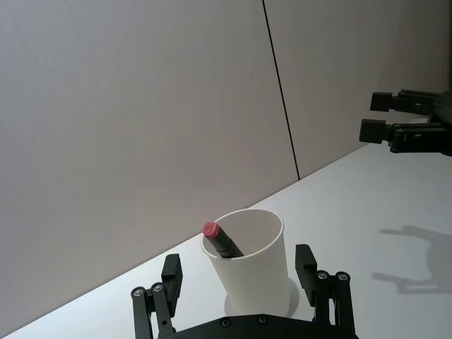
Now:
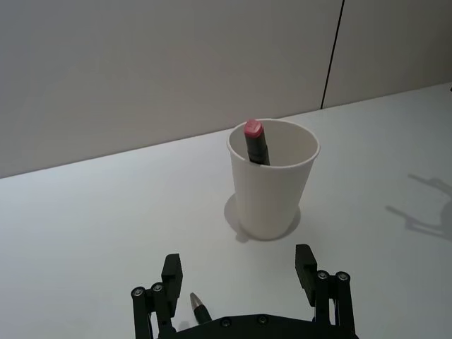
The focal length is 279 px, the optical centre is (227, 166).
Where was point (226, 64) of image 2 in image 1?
[198, 170]
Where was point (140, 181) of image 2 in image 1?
hidden
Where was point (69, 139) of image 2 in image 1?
[71, 279]
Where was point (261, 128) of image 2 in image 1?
[217, 227]
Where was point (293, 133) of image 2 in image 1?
[261, 217]
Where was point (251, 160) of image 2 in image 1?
[222, 256]
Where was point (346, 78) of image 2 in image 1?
[311, 147]
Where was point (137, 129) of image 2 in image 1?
[133, 251]
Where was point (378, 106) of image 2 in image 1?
[350, 160]
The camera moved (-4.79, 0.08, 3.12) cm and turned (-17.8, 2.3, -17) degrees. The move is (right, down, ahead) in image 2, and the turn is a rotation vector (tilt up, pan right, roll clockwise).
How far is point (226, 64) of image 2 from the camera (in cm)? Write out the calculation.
Match in image 1: (198, 170)
Lens distortion: small
With the camera's turn undone = (198, 170) rotated by (17.8, -2.3, 17) degrees = (198, 71)
Parallax in x = 198 − 226 = -28 px
Pixels from centre = 198 − 227 = -29 px
Depth = (focal length × move right − pixels from centre × move ahead) ÷ parallax = (279 × (-4.79) − (-29) × 3.12) ÷ (-28) = (-1336.41 − (-90.48)) ÷ (-28) = -1245.93 ÷ (-28) = 44.5 cm
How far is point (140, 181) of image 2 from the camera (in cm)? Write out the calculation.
Match in image 1: hidden, so can't triangulate
Depth by eye ≈ 38.4 cm
